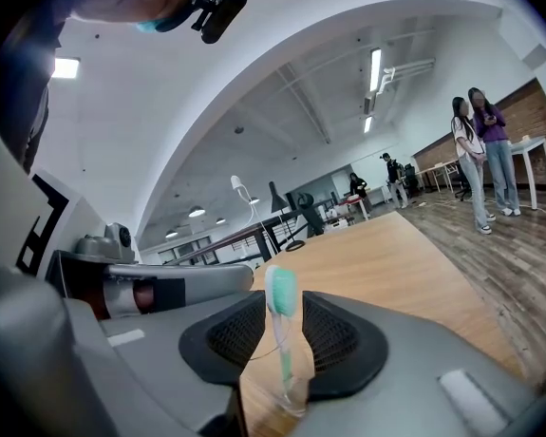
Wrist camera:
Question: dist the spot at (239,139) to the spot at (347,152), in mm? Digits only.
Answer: 3931

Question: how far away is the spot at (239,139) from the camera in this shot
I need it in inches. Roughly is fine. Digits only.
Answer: 134

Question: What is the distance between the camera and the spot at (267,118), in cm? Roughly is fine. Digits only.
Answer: 312

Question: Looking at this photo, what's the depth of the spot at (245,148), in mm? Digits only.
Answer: 3897

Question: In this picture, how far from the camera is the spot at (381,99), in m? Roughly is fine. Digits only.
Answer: 2.58

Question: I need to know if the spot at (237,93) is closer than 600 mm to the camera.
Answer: no

